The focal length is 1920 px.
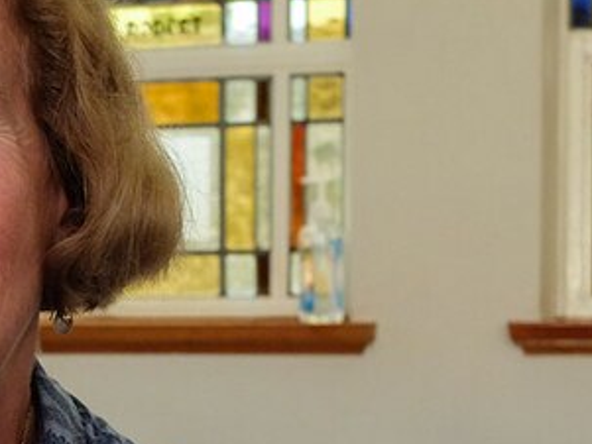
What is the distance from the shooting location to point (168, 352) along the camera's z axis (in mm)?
3817

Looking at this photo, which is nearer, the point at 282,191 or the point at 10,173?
the point at 10,173

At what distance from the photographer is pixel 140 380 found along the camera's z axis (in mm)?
3831

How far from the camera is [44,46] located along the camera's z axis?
4.94 ft

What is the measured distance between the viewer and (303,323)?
3.72m

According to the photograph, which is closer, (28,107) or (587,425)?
(28,107)

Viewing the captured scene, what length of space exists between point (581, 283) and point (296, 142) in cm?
64

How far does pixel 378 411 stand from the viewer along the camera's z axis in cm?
371

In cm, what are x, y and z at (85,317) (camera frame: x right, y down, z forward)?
(-42, 19, 385)

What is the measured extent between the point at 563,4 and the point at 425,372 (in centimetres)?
78

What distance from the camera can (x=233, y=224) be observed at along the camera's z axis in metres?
4.00

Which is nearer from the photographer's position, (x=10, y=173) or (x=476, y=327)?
(x=10, y=173)

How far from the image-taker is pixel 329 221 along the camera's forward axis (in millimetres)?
3903

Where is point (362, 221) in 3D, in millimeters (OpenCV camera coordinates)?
(128, -1, 3738)

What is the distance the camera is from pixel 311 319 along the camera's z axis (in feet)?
12.3

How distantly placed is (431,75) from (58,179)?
2253 millimetres

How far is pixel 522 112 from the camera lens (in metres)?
3.68

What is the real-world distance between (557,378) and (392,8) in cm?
78

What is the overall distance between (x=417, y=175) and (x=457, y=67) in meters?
0.22

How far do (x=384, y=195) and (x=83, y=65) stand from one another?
87.8 inches

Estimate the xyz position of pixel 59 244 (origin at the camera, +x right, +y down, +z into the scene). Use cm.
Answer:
(-19, 2, 153)
